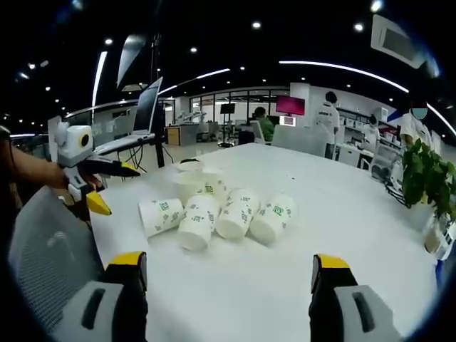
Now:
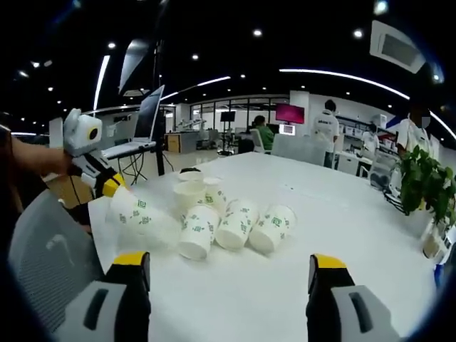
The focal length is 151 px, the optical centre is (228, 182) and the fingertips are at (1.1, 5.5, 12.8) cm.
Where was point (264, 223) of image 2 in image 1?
[265, 212]
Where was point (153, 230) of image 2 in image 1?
[152, 221]
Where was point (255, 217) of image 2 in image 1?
[256, 206]
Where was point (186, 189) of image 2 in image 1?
[185, 179]
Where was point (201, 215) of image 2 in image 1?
[200, 205]
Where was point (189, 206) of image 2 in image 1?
[188, 196]
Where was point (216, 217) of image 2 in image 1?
[217, 207]
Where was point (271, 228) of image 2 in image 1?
[273, 217]
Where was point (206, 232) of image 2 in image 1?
[205, 222]
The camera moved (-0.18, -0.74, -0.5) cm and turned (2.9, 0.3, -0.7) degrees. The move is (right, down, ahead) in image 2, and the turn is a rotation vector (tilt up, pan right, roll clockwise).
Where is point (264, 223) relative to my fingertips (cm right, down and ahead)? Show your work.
Same point in image 1: (265, 212)
Lens distortion: small
With the camera's turn undone = (265, 212) rotated by (-2.9, -0.3, 0.7) degrees = (264, 220)
Shift in y = 220 - 223 = -3 px, too small to triangulate
Estimated depth ≈ 25.4 cm
Right of the camera ≈ 6.4 cm
Down from the camera ≈ 7.2 cm
From the fingertips = (right, down, depth) - fingertips = (6.4, 7.2, 25.4) - (1.1, 5.5, 12.8) = (5.3, 1.7, 12.6) cm
Between the fingers? no
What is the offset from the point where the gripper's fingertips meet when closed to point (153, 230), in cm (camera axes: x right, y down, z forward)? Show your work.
Same point in image 1: (152, 221)
Lens distortion: too large to triangulate
Estimated depth ≈ 21.9 cm
Right of the camera ≈ -12.4 cm
Down from the camera ≈ 8.0 cm
From the fingertips = (right, down, depth) - fingertips = (-12.4, 8.0, 21.9) - (1.1, 5.5, 12.8) = (-13.5, 2.5, 9.1) cm
Between the fingers? no
